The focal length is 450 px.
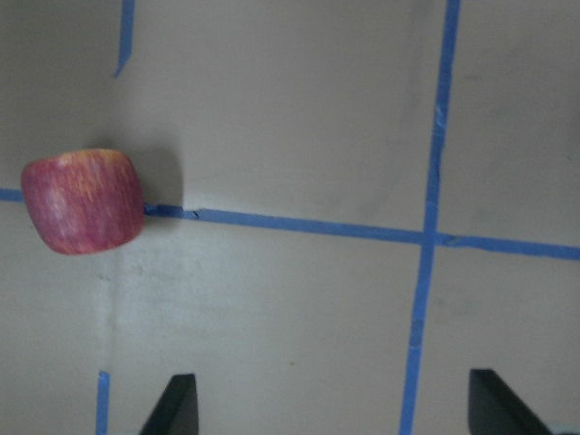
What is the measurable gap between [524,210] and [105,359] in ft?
1.143

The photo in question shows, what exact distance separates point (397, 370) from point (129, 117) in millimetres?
286

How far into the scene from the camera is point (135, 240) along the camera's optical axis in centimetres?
35.7

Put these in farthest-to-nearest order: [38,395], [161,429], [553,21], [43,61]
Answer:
[38,395]
[43,61]
[553,21]
[161,429]

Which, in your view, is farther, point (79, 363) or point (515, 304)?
point (79, 363)

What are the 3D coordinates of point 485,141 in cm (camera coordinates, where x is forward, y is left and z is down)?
(32.4, -14.3, -5.5)

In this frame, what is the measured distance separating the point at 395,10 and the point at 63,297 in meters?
0.341

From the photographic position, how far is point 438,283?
336mm

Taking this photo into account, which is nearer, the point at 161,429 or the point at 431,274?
the point at 161,429

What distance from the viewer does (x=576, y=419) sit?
334 mm

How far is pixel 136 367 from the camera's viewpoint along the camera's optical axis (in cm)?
36.5

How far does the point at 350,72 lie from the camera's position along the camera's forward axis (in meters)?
0.329

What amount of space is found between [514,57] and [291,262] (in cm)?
22.1

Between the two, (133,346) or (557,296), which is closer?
(557,296)

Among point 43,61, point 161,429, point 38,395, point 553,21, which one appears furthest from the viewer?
point 38,395

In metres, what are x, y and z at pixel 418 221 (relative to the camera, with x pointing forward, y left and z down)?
(0.333, -0.096, 0.003)

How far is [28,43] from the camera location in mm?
353

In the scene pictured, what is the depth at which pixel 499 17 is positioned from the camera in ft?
1.038

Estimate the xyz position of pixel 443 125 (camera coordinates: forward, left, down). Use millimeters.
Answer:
(326, -112, -68)

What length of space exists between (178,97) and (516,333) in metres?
0.313

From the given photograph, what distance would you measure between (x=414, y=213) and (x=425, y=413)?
0.156 m

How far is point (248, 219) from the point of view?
34.5 cm

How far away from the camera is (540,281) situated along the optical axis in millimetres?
328
